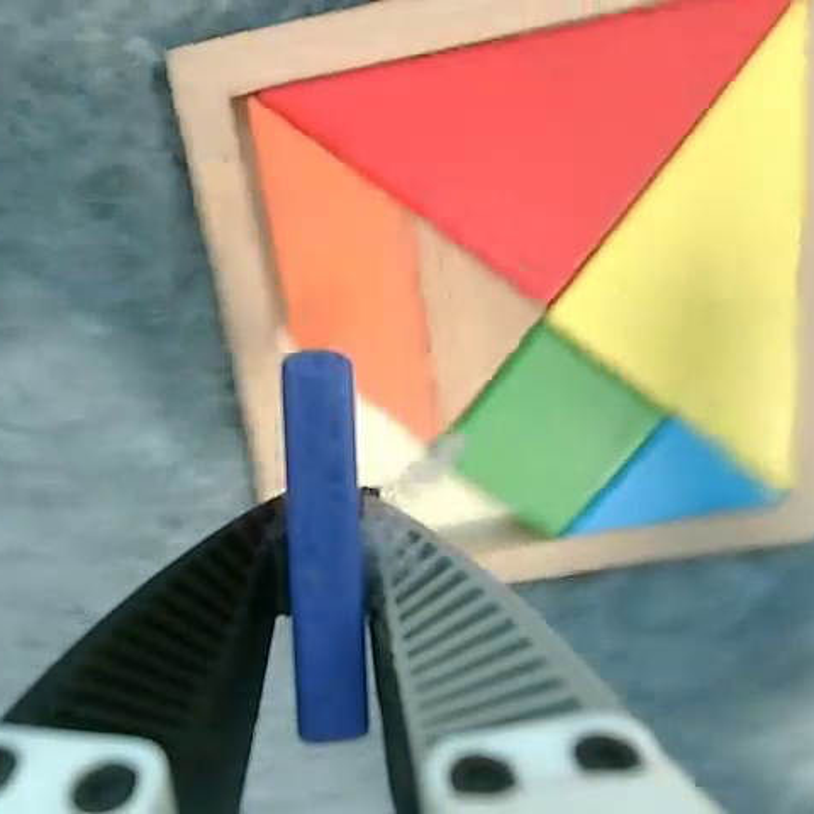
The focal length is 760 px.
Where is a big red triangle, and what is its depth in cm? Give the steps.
Location: (551, 134)
Edge pixels: (520, 37), (572, 275)
Size in pixels = sqrt((572 - 520)^2 + (275 - 37)^2) = 244 px
Actual size: about 4.3 cm
Depth = focal length * actual size / size in pixels = 760 * 4.3 / 244 = 13.4 cm
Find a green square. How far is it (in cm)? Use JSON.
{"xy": [551, 433], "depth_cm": 15.7}
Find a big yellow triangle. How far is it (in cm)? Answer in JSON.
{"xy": [709, 289], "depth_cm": 14.8}
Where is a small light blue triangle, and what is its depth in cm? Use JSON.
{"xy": [677, 482], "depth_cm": 16.1}
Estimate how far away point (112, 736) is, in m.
0.081
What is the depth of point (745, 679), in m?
0.188
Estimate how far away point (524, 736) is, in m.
0.077
